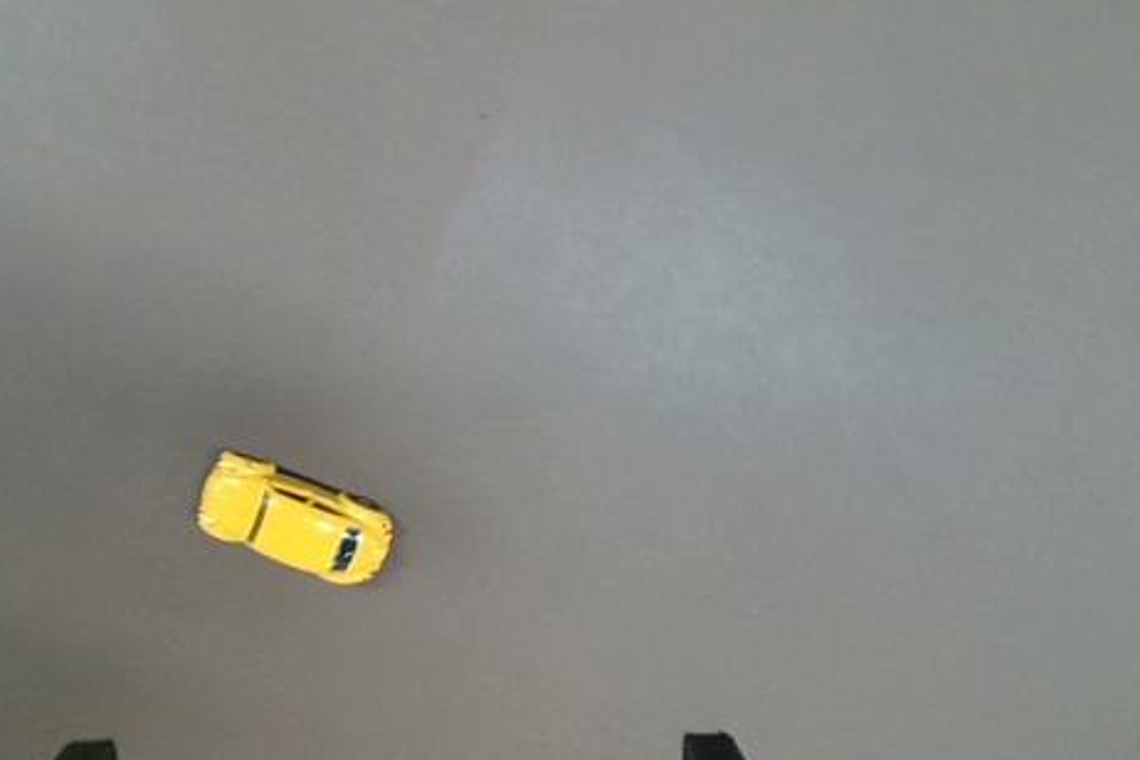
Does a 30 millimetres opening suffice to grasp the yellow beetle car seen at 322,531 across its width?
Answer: no
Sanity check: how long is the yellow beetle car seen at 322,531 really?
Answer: 0.104 metres.
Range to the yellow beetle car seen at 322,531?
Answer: Approximately 0.502 metres.
